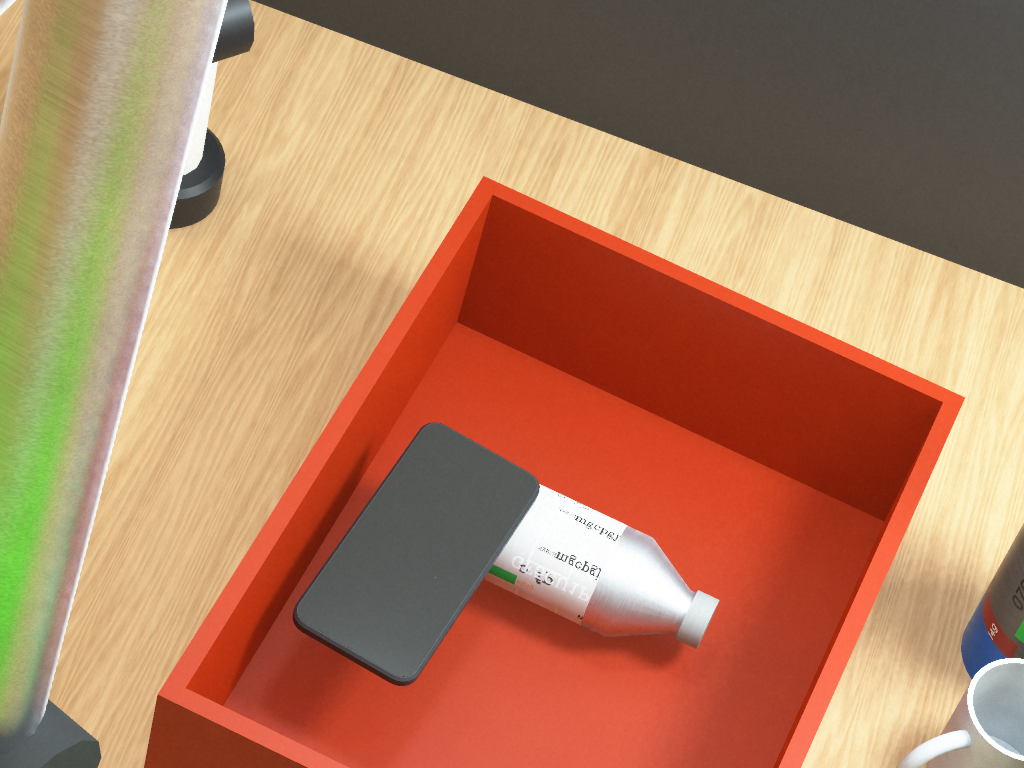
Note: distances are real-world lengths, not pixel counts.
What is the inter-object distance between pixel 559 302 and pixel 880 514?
22.6cm

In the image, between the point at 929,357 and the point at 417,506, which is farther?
the point at 929,357

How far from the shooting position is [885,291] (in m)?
1.93

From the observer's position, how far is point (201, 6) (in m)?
1.04

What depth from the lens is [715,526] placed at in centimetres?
178.6

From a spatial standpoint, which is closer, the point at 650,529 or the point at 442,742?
the point at 442,742

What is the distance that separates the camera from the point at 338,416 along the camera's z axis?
5.364 feet

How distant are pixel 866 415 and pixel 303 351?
13.04 inches

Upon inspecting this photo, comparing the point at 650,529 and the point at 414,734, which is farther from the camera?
the point at 650,529

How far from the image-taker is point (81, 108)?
1.06 meters

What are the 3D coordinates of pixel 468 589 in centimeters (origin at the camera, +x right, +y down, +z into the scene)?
(-2.3, 11.0, 164.6)

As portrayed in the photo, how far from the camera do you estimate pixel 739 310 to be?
1736 mm

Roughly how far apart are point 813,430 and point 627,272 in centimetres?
14.4

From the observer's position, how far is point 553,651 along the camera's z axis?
1.71 metres

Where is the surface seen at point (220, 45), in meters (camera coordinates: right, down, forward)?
(-0.165, -0.191, 1.742)

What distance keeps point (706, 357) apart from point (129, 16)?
790mm

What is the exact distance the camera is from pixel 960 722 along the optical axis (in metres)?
1.66
